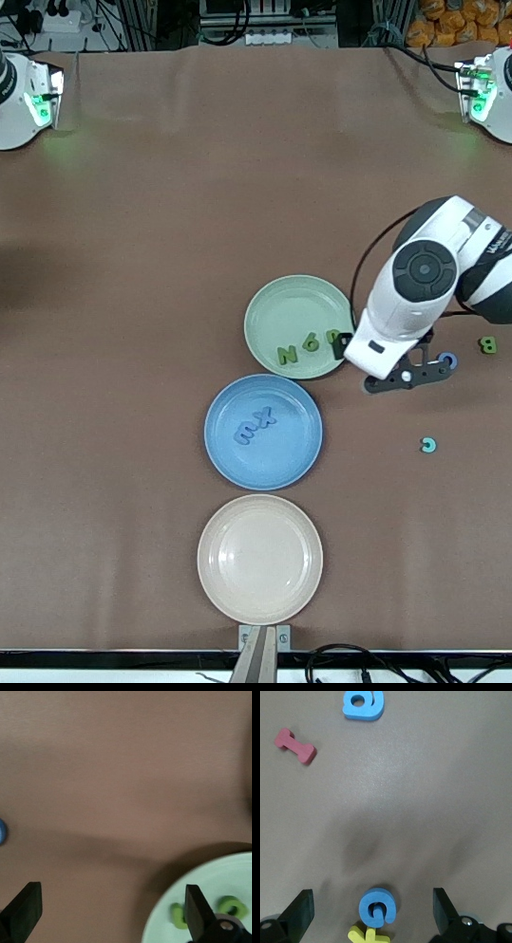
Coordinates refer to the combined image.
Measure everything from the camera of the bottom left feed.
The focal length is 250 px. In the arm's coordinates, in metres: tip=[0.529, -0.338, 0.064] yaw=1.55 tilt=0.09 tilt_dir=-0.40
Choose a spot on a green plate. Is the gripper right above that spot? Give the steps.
Green plate: at (241, 870)
Where the gripper would land: (121, 856)
Error right in the picture ≈ 0.109 m
Error up in the picture ≈ -0.009 m
Picture right, in the arm's axes = (cos(yaw), sin(yaw)) = (cos(1.55), sin(1.55)) = (0.021, 1.000)
Picture up, in the arm's axes = (-sin(yaw), cos(yaw)) = (-1.000, 0.021)
Move = error right × picture right + error up × picture up = 0.109 × (0.021, 1.000) + (-0.009) × (-1.000, 0.021) = (0.011, 0.109) m
New position = tip + move = (0.529, -0.338) + (0.011, 0.109) = (0.540, -0.229) m
Length of the move = √(0.011² + 0.109²) = 0.110 m
Lined up (within 0.02 m)? 0.110 ≥ 0.02, so no
